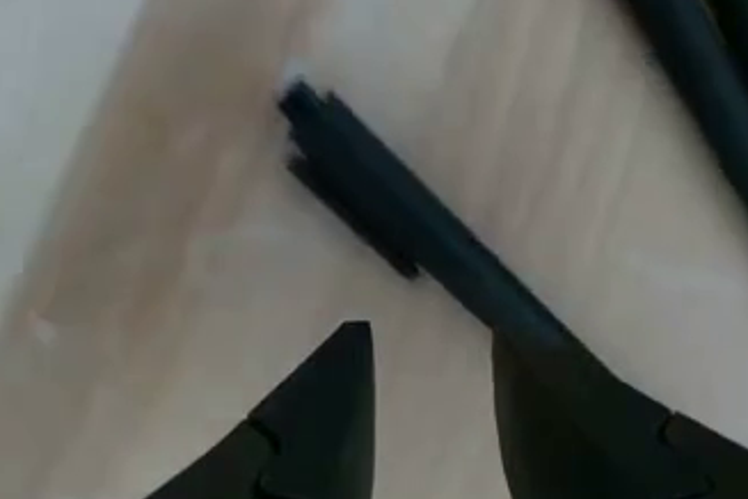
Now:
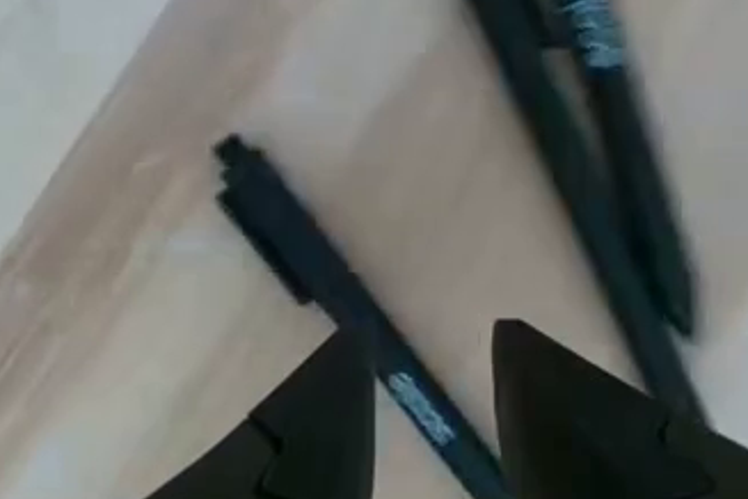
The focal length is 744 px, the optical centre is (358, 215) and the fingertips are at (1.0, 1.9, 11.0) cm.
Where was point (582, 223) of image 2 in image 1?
[719, 126]
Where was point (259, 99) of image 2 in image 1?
[319, 31]
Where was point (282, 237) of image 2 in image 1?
[372, 200]
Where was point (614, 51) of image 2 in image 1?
out of view
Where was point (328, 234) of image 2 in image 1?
[428, 184]
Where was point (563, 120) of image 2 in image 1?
[676, 12]
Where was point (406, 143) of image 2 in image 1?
[499, 60]
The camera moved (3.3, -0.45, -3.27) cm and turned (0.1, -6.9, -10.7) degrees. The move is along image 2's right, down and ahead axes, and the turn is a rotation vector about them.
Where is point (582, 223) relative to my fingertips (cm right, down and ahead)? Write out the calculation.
Same point in image 1: (719, 126)
Lens distortion: small
Corrected for the turn = (719, 126) rotated by (-0.1, 6.9, 10.7) degrees = (848, 203)
Disparity in x = 848 - 582 = 266 px
Pixels from centre = 848 - 358 = 490 px
Depth = (focal length × move right - pixels from centre × move ahead) / disparity = (744 × 3.3 - 490 × (-3.27)) / 266 = (2455.2 - (-1602.3)) / 266 = 4057.5 / 266 = 15.3 cm
Right of the camera = (x - centre x) × depth / focal length = (582 - 358) × 15.3 / 744 = 4.6 cm
Down from the camera = (y - centre y) × depth / focal length = (223 - 215) × 15.3 / 744 = 0.2 cm
Offset = (right, down, depth) - fingertips = (4.6, 0.2, 15.3) - (1.0, 1.9, 11.0) = (3.6, -1.7, 4.3) cm
Would the fingertips close on that exact spot? no
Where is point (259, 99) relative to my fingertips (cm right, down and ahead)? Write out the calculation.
Same point in image 1: (319, 31)
Lens distortion: small
Corrected for the turn = (319, 31) rotated by (-0.1, 6.9, 10.7) degrees = (443, 36)
Disparity in x = 443 - 259 = 184 px
Pixels from centre = 443 - 358 = 85 px
Depth = (focal length × move right - pixels from centre × move ahead) / disparity = (744 × 3.3 - 85 × (-3.27)) / 184 = (2455.2 - (-277.95)) / 184 = 2733.15 / 184 = 14.9 cm
Right of the camera = (x - centre x) × depth / focal length = (259 - 358) × 14.9 / 744 = -2.0 cm
Down from the camera = (y - centre y) × depth / focal length = (99 - 215) × 14.9 / 744 = -2.3 cm
Offset = (right, down, depth) - fingertips = (-2.0, -2.3, 14.9) - (1.0, 1.9, 11.0) = (-3.0, -4.2, 3.9) cm
Would the fingertips close on that exact spot? no
